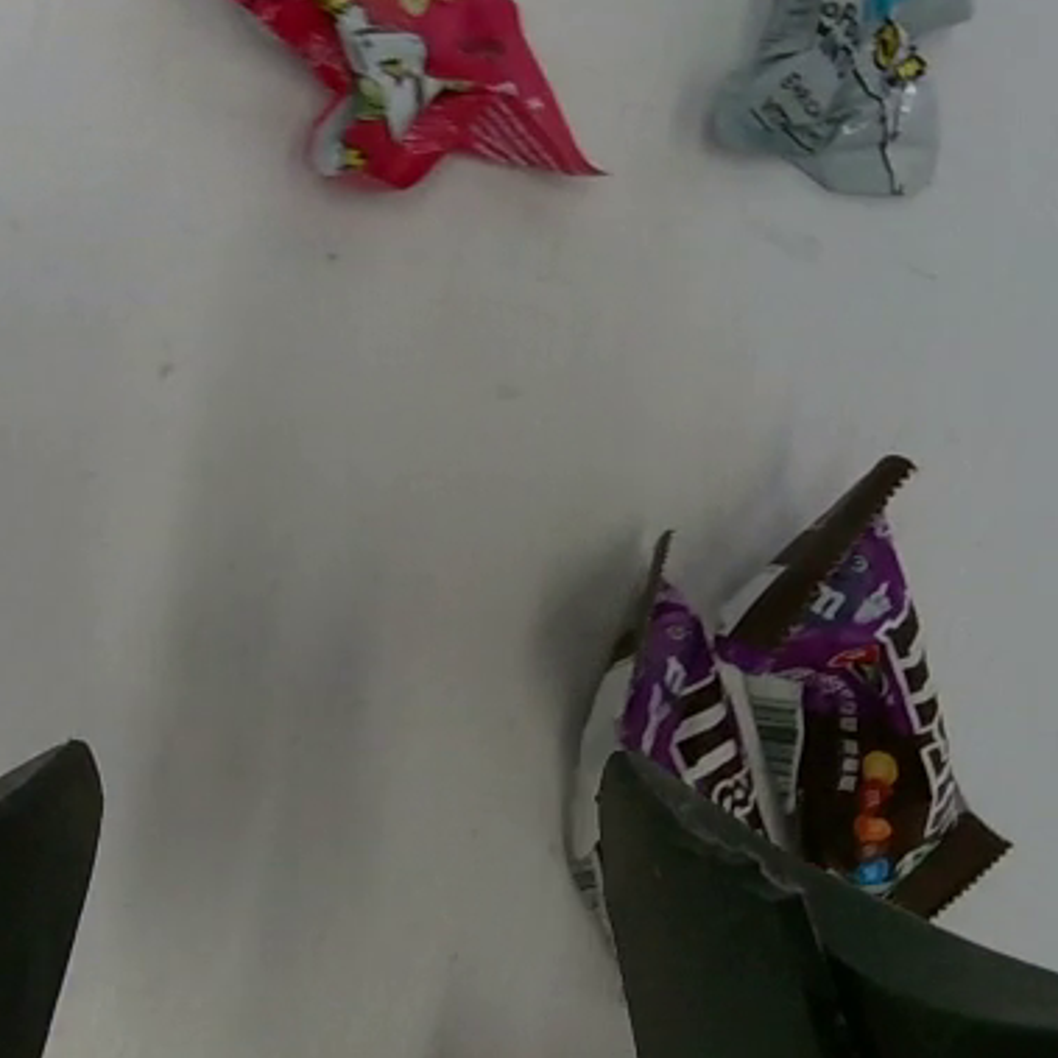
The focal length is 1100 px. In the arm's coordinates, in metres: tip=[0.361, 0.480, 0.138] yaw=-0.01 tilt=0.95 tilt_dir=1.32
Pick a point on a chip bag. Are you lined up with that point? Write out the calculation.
Chip bag: at (431, 73)
Spot straight below the gripper: (218, 735)
Error right in the picture ≈ 0.041 m
Error up in the picture ≈ 0.146 m
Picture right, in the arm's axes = (cos(yaw), sin(yaw)) = (cos(-0.01), sin(-0.01)) = (1.000, -0.010)
Picture up, in the arm's axes = (-sin(yaw), cos(yaw)) = (0.010, 1.000)
Move = error right · picture right + error up · picture up = 0.041 · (1.000, -0.010) + 0.146 · (0.010, 1.000) = (0.042, 0.146) m
Goal = tip + move = (0.361, 0.480) + (0.042, 0.146) = (0.403, 0.626) m
Length of the move = √(0.042² + 0.146²) = 0.152 m
Lined up (within 0.02 m)? 0.152 ≥ 0.02, so no
